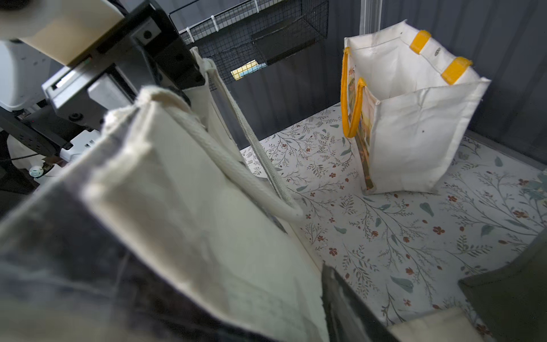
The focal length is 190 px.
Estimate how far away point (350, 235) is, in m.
0.412
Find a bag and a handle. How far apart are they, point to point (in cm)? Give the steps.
Bag: pixel (411, 94), depth: about 29.8 cm
Handle: pixel (350, 128), depth: about 43.9 cm
Offset across the image: about 4.0 cm
Depth offset = 43.9 - 29.8 = 14.1 cm
Straight-line distance = sqrt(offset across the image^2 + depth offset^2) = sqrt(4.0^2 + 14.1^2) = 14.7 cm
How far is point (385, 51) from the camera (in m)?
0.503
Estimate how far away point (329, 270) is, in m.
0.088
